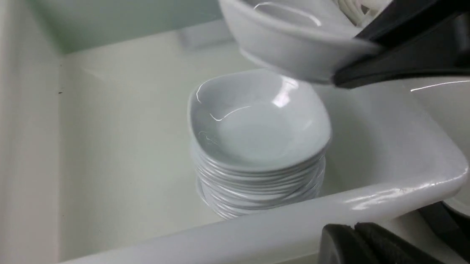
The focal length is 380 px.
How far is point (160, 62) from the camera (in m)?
0.628
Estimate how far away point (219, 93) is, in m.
0.378
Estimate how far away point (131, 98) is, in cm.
58.5
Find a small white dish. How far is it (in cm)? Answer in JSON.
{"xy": [259, 119], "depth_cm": 37.3}
